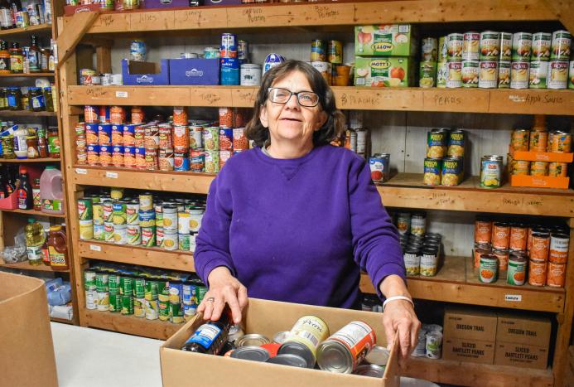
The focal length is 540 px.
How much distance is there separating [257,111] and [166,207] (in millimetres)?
1711

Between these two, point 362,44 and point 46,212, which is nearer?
point 362,44

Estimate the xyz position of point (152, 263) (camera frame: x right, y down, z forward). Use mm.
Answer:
(-830, 435, 3338)

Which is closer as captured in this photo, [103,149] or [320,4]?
[320,4]

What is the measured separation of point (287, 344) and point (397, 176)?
2217 millimetres

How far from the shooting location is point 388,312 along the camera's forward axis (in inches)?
44.8

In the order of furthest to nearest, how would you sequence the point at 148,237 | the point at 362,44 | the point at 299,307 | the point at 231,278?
1. the point at 148,237
2. the point at 362,44
3. the point at 231,278
4. the point at 299,307

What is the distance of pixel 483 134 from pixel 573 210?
0.68 meters

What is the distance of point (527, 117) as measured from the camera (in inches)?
115

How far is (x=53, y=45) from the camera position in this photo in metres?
3.39

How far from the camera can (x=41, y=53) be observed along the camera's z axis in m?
3.73

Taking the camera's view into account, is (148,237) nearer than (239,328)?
No

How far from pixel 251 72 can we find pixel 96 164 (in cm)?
121

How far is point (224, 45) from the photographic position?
2949 millimetres

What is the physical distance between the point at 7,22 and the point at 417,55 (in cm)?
287

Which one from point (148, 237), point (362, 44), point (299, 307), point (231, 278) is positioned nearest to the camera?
point (299, 307)

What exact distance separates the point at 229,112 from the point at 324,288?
67.7 inches

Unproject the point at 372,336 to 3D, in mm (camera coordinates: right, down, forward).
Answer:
(160, 267, 1014)

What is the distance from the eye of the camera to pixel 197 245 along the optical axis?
63.4 inches

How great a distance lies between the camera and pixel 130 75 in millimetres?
3182

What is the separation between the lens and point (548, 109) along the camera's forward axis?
2471 millimetres

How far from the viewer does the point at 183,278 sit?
3.38 m

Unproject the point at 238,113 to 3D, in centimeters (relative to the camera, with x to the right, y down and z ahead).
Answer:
(-28, -45, 307)
